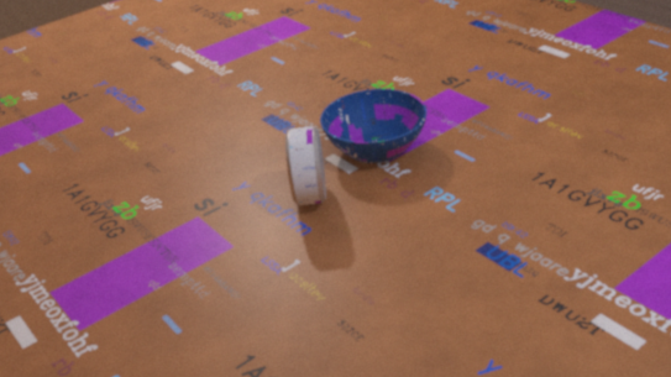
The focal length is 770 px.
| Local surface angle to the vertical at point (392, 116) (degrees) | 38° |
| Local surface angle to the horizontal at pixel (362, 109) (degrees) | 59° |
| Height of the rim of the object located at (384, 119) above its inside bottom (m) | 0.045 meters |
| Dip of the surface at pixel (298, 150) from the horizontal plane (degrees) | 32° |
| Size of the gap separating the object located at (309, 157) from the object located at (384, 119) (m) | 0.018 meters |
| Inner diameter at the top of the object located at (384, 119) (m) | 0.124 meters |
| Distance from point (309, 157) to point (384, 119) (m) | 0.195 meters |
